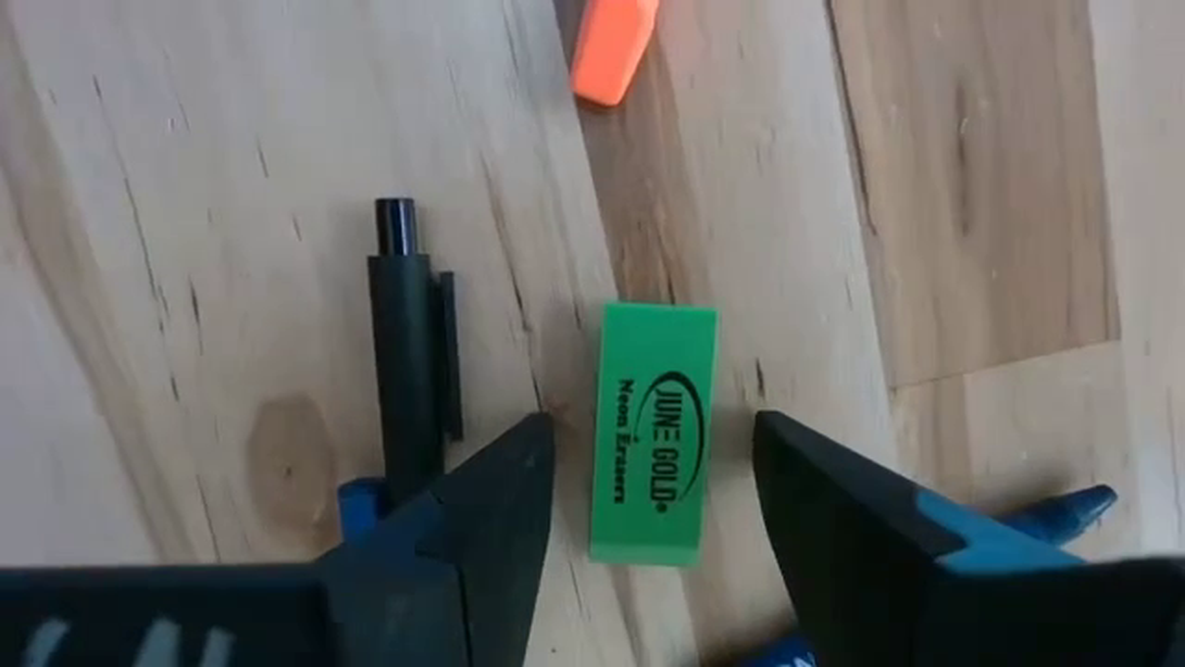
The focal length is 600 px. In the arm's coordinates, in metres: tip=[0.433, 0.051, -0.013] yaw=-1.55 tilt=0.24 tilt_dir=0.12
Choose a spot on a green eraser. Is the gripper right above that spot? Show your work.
Green eraser: pixel (652, 445)
Where the gripper would land: (663, 436)
Offset right in the image ≈ -0.003 m
Offset up in the image ≈ 0.003 m
Image right, in the arm's axes = (cos(yaw), sin(yaw)) = (cos(-1.55), sin(-1.55)) = (0.021, -1.000)
Image up, in the arm's axes = (-sin(yaw), cos(yaw)) = (1.000, 0.021)
Move = offset right · image right + offset up · image up = -0.003 · (0.021, -1.000) + 0.003 · (1.000, 0.021) = (0.003, 0.003) m
New position = tip + move = (0.433, 0.051) + (0.003, 0.003) = (0.436, 0.054) m
Length of the move = √(0.003² + 0.003²) = 0.004 m
Lined up (within 0.02 m)? 0.004 < 0.02, so yes
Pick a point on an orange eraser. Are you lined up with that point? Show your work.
Orange eraser: pixel (615, 43)
Where the gripper would land: (663, 436)
Offset right in the image ≈ -0.009 m
Offset up in the image ≈ 0.062 m
Image right, in the arm's axes = (cos(yaw), sin(yaw)) = (cos(-1.55), sin(-1.55)) = (0.021, -1.000)
Image up, in the arm's axes = (-sin(yaw), cos(yaw)) = (1.000, 0.021)
Move = offset right · image right + offset up · image up = -0.009 · (0.021, -1.000) + 0.062 · (1.000, 0.021) = (0.062, 0.010) m
New position = tip + move = (0.433, 0.051) + (0.062, 0.010) = (0.495, 0.061) m
Length of the move = √(0.062² + 0.010²) = 0.063 m
Lined up (within 0.02 m)? 0.063 ≥ 0.02, so no
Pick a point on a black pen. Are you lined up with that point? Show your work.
Black pen: pixel (410, 352)
Where the gripper would land: (663, 436)
Offset right in the image ≈ -0.040 m
Offset up in the image ≈ 0.018 m
Image right, in the arm's axes = (cos(yaw), sin(yaw)) = (cos(-1.55), sin(-1.55)) = (0.021, -1.000)
Image up, in the arm's axes = (-sin(yaw), cos(yaw)) = (1.000, 0.021)
Move = offset right · image right + offset up · image up = -0.040 · (0.021, -1.000) + 0.018 · (1.000, 0.021) = (0.017, 0.040) m
New position = tip + move = (0.433, 0.051) + (0.017, 0.040) = (0.450, 0.091) m
Length of the move = √(0.017² + 0.040²) = 0.043 m
Lined up (within 0.02 m)? 0.043 ≥ 0.02, so no
